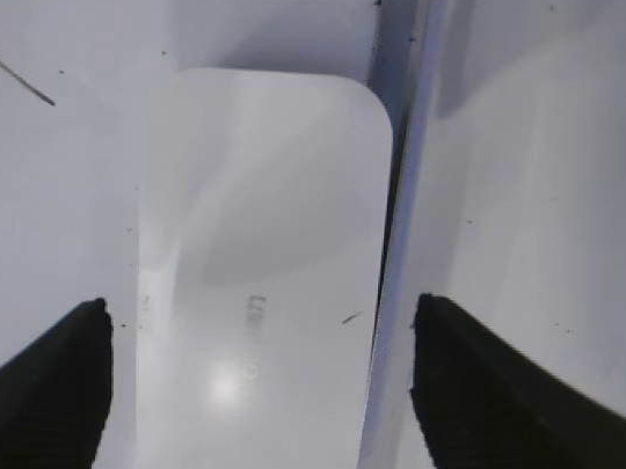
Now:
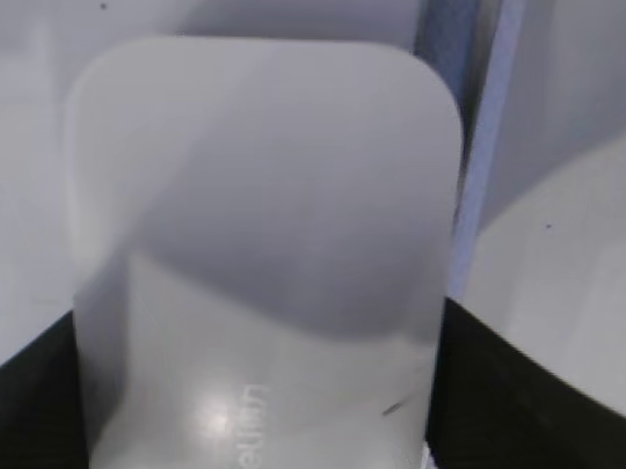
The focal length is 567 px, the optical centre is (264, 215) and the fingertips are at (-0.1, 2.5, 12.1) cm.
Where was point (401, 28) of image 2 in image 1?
[358, 71]
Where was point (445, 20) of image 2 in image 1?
[386, 69]
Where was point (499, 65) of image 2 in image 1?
[422, 100]
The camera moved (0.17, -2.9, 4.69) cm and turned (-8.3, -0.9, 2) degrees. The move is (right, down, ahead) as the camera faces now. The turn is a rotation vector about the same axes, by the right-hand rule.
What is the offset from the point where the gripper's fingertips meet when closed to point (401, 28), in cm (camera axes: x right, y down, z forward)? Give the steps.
Same point in image 1: (358, 71)
Lens distortion: small
Corrected for the turn = (358, 71) rotated by (8.3, 0.9, -2) degrees = (365, -25)
Shift in y = -25 - 28 = -53 px
Pixels from centre = -25 - 215 = -240 px
Depth = (focal length × move down - pixels from centre × move ahead) / shift = (567 × (-2.9) - (-240) × 4.69) / (-53) = (-1644.3 - (-1125.6)) / (-53) = -518.7 / (-53) = 9.8 cm
Right of the camera = (x - centre x) × depth / focal length = (401 - 264) × 9.8 / 567 = 2.4 cm
Down from the camera = (y - centre y) × depth / focal length = (28 - 215) × 9.8 / 567 = -3.2 cm
From the fingertips = (right, down, depth) - fingertips = (2.4, -3.2, 9.8) - (-0.1, 2.5, 12.1) = (2.5, -5.7, -2.3) cm
If I closed now, would that point be between the fingertips? no
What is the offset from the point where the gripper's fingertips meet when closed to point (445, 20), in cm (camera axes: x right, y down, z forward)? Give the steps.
Same point in image 1: (386, 69)
Lens distortion: small
Corrected for the turn = (386, 69) rotated by (8.3, 0.9, -2) degrees = (395, -28)
Shift in x = 395 - 445 = -50 px
Pixels from centre = 395 - 264 = 131 px
Depth = (focal length × move right - pixels from centre × move ahead) / shift = (567 × 0.17 - 131 × 4.69) / (-50) = (96.39 - 614.39) / (-50) = -518 / (-50) = 10.4 cm
Right of the camera = (x - centre x) × depth / focal length = (445 - 264) × 10.4 / 567 = 3.3 cm
Down from the camera = (y - centre y) × depth / focal length = (20 - 215) × 10.4 / 567 = -3.6 cm
From the fingertips = (right, down, depth) - fingertips = (3.3, -3.6, 10.4) - (-0.1, 2.5, 12.1) = (3.4, -6.1, -1.7) cm
If I closed now, would that point be between the fingertips? no
